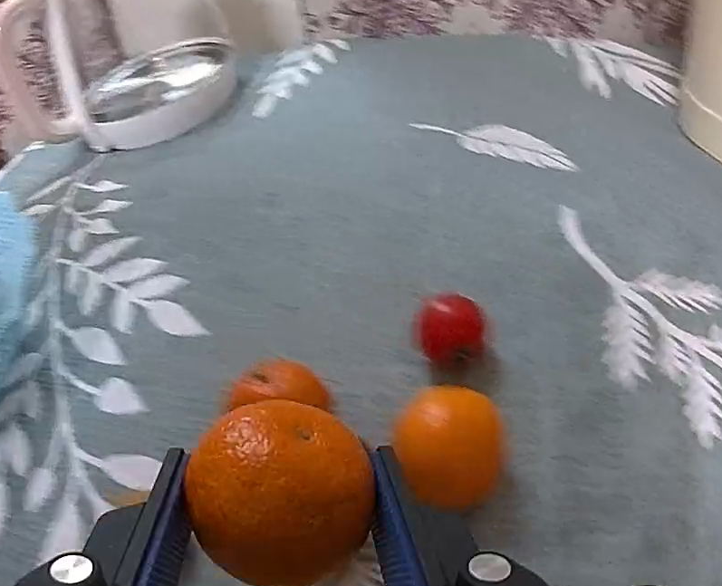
[INFO] depth at pixel column 447, row 321: 21.2 centimeters
[INFO] pixel column 65, row 506 to pixel column 438, row 328 dist: 16.6 centimeters
[INFO] Euclidean distance pixel column 240, row 172 to pixel column 447, row 321: 20.3 centimeters
[INFO] pixel column 98, row 206 z distance from camera: 35.6 centimeters
[INFO] pixel column 240, row 172 or pixel column 466, row 334 farther away: Pixel column 240, row 172
[INFO] far object pixel column 91, row 225 vs pixel column 65, row 506: Pixel column 91, row 225
[INFO] measured depth of pixel column 438, row 328: 21.3 centimeters
